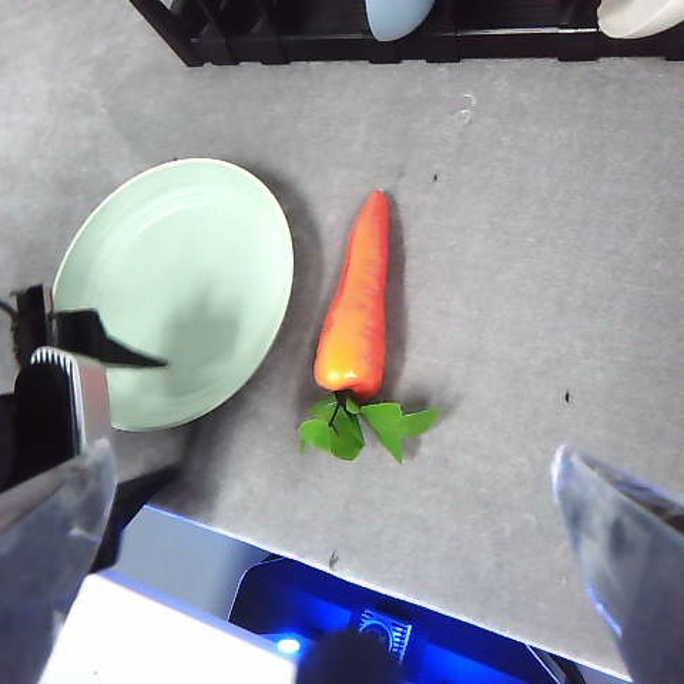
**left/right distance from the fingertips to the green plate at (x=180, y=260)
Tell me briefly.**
Looks like 12 centimetres to the left.

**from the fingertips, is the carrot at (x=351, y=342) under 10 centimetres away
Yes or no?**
no

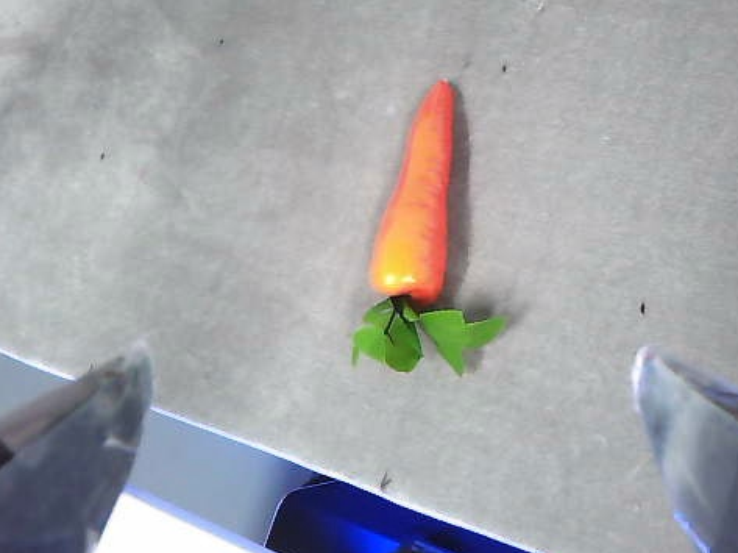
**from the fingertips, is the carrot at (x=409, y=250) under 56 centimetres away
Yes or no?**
yes

